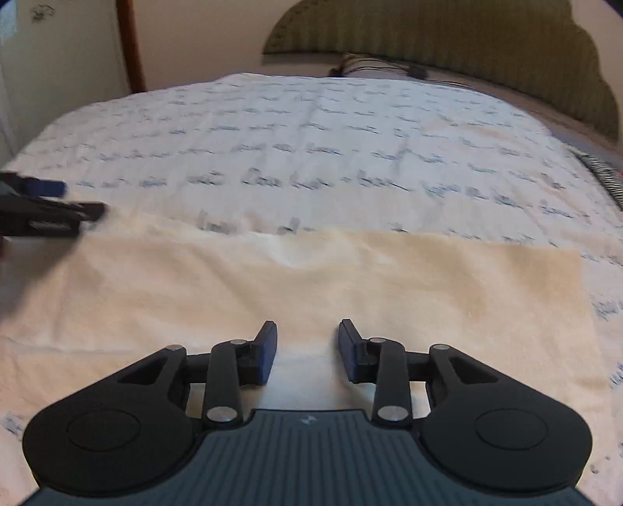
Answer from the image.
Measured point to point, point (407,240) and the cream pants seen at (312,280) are 7 centimeters apart.
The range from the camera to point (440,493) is 3 centimeters.
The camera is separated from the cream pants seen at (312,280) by 17 centimeters.
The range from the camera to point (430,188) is 23 centimeters.
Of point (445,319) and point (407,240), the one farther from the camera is point (407,240).
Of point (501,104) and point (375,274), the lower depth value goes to point (375,274).
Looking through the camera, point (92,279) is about 17 centimeters away.
